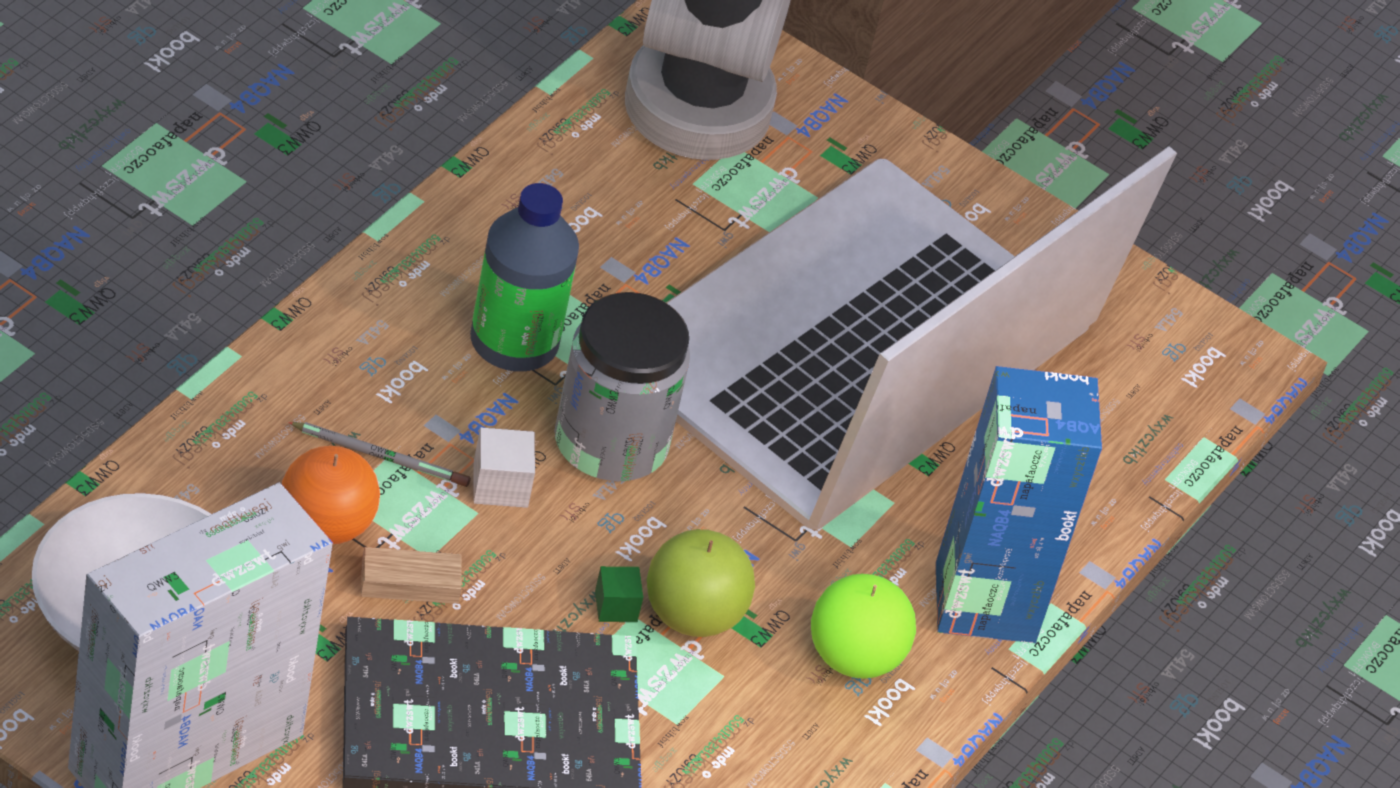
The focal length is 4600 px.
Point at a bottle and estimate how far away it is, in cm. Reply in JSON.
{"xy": [525, 283], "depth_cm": 321.2}
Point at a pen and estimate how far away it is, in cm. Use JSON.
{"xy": [382, 453], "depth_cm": 319.9}
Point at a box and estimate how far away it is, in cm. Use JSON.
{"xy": [1017, 504], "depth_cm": 307.7}
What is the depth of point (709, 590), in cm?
309.5
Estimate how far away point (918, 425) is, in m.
3.23
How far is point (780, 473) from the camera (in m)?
3.24
